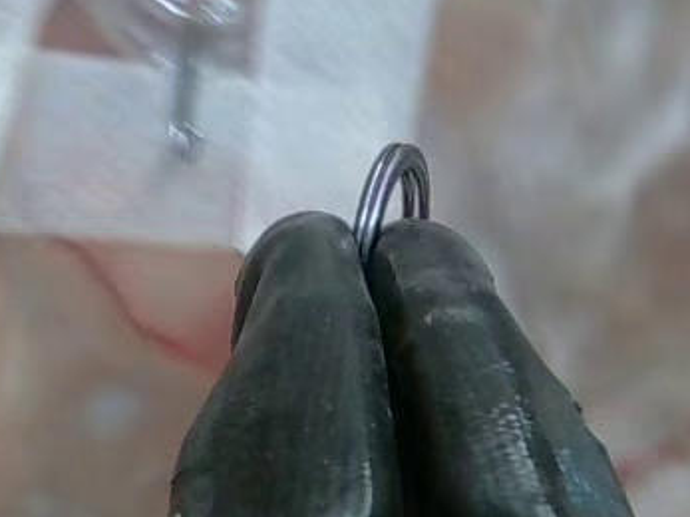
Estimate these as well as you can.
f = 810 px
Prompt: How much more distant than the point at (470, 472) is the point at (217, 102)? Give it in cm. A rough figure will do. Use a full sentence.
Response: The point at (217, 102) is more remote from the camera than the point at (470, 472) by 9 cm.

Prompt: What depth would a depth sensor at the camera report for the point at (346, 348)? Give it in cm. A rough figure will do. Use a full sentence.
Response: The distance from the camera to the point at (346, 348) is 7 cm.

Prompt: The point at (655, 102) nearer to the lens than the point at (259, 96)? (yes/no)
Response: no

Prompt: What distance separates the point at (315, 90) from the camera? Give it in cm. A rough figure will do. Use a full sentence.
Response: Relative to the camera, the point at (315, 90) sits at a depth of 15 cm.

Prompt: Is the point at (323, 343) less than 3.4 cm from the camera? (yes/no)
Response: no

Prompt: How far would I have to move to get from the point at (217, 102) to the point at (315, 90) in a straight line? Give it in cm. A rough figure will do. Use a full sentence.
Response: As the crow flies, the point at (217, 102) to the point at (315, 90) is 2 cm.

